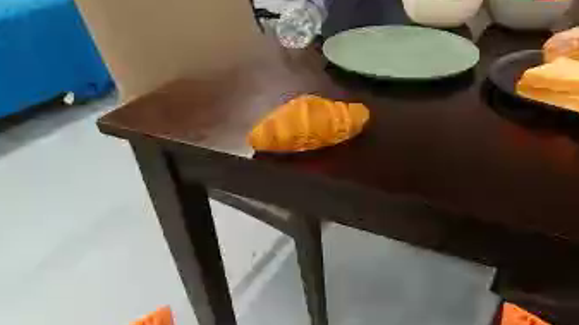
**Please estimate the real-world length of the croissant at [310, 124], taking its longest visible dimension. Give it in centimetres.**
12.6 cm

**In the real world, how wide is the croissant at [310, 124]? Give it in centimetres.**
6.2 cm

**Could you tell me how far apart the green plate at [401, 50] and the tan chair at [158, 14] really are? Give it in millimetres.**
595 mm

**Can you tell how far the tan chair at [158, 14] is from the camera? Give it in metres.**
0.940 m

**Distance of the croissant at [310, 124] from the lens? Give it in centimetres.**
43.9 cm

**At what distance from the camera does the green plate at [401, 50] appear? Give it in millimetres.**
706 mm

